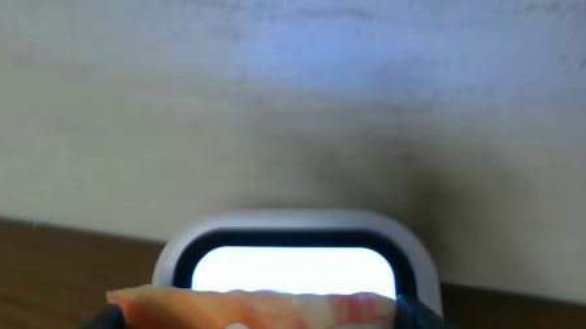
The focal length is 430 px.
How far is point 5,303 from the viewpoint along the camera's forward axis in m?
0.206

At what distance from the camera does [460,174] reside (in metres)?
0.147

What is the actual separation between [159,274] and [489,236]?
4.86 inches

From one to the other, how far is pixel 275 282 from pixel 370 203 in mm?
58

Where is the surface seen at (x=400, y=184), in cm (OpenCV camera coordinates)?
(3.8, 0.7, 15.6)

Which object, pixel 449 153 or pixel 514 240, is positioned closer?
pixel 449 153

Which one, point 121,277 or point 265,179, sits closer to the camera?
point 265,179

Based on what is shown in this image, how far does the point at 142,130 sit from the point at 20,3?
0.056 metres

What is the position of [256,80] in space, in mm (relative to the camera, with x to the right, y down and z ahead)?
(-12, -26, 133)

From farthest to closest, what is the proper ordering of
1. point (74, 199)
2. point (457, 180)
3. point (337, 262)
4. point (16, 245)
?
point (16, 245)
point (74, 199)
point (457, 180)
point (337, 262)

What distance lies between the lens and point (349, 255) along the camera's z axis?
0.125m

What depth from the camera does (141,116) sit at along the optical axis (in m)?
0.152

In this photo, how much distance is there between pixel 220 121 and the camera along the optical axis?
147 millimetres

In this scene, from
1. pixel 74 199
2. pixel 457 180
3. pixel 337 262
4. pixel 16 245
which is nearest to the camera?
pixel 337 262

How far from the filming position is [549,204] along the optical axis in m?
0.149

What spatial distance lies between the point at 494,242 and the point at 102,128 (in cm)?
15.9

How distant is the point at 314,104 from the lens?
136 millimetres

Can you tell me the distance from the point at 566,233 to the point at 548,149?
0.148 ft

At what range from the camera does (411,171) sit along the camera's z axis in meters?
0.150

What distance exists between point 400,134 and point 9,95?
0.476ft

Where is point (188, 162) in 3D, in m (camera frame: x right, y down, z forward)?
(-0.041, -0.001, 0.166)

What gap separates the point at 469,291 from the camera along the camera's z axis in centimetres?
20.9

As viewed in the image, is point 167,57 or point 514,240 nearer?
point 167,57
